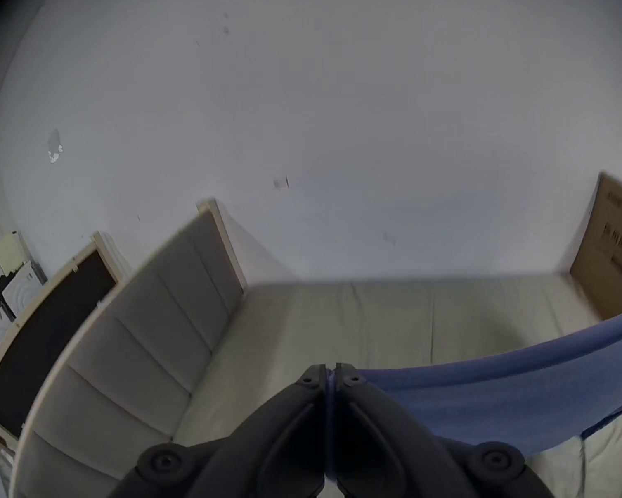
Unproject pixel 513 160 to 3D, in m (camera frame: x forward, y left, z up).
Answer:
(0.527, -0.631, 0.301)

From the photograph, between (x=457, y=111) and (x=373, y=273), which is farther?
(x=373, y=273)

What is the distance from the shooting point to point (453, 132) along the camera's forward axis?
54.6 cm

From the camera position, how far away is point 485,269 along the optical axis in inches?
29.06

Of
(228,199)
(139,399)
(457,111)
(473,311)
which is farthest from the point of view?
(228,199)

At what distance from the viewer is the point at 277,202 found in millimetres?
771

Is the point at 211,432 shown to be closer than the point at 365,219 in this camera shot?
Yes

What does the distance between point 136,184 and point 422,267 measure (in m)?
1.207

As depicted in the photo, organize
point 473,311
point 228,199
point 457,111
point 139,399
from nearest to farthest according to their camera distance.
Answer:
point 139,399
point 457,111
point 473,311
point 228,199

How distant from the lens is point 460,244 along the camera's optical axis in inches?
28.19

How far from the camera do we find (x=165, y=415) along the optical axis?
16.99 inches

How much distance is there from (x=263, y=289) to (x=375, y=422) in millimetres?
882

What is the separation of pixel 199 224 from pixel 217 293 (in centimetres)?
23.7

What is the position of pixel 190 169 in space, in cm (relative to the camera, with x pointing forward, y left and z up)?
(75.4, 43.2, 29.2)

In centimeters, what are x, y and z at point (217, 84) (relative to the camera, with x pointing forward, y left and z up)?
(58.9, 29.8, 51.7)

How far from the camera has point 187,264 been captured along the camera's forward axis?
63.0 centimetres

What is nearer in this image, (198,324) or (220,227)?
(198,324)

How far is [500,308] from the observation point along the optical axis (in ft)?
1.929

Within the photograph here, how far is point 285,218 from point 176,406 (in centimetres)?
67.6

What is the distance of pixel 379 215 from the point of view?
733 millimetres

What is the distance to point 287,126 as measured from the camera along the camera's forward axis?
25.13 inches

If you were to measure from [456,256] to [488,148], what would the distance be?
1.300 ft

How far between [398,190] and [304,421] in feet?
2.328
